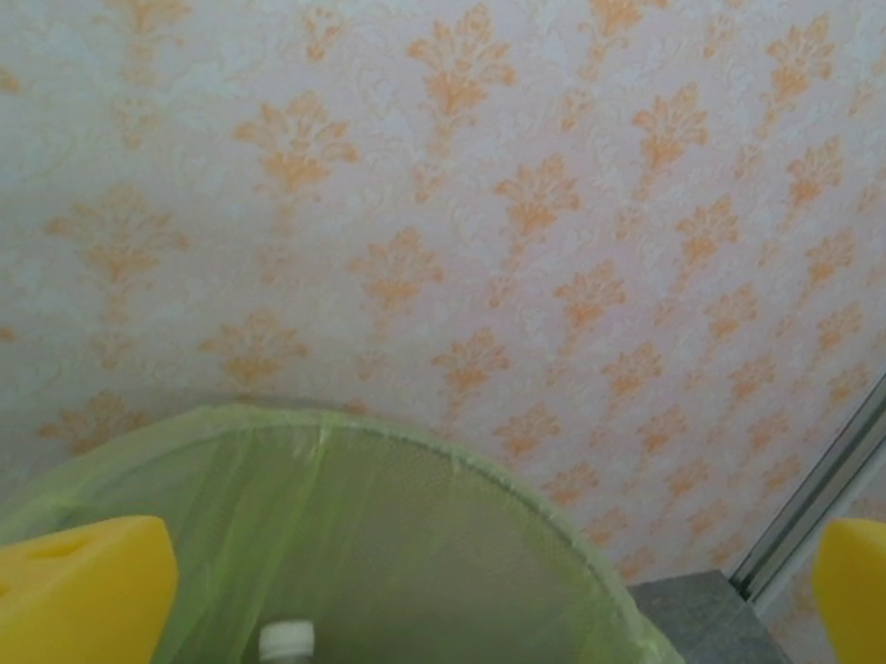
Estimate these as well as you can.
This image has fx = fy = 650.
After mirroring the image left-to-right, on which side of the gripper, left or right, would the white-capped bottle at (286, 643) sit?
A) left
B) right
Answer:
B
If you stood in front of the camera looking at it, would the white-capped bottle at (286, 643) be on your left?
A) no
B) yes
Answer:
A
